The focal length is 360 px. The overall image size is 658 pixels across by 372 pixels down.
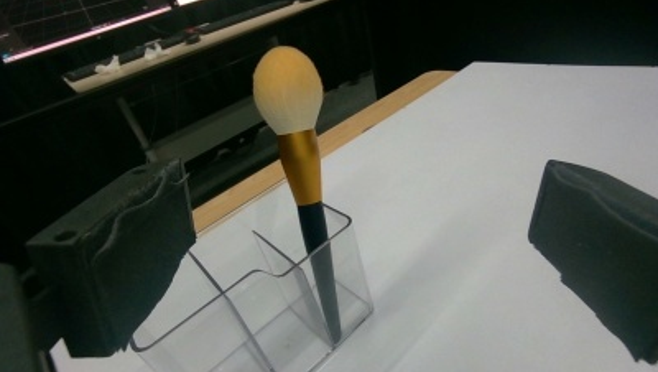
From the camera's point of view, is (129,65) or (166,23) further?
(166,23)

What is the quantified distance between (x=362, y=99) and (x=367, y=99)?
0.115 ft

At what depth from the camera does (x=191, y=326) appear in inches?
6.68

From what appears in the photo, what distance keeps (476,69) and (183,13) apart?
1.430m

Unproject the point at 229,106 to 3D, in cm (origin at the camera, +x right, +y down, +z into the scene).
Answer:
(-50.8, -40.8, 183.8)

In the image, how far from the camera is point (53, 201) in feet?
5.142

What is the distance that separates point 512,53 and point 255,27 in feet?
2.698

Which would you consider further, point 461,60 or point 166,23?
point 166,23

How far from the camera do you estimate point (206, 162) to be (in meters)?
2.204

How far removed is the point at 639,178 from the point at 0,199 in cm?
175.9

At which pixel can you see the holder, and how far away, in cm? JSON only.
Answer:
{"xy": [267, 318], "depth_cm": 19.5}

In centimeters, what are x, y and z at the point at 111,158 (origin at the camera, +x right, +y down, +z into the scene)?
(-99.0, -12.4, 163.5)

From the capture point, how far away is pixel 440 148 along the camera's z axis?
42.7cm

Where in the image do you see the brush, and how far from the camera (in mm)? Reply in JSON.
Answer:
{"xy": [305, 170], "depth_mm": 219}

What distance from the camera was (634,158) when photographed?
32.6cm

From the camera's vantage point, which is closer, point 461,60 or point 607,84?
point 607,84

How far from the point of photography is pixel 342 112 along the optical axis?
2.278m

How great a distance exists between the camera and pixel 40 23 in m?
1.293

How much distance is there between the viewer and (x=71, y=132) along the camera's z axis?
152.8 cm
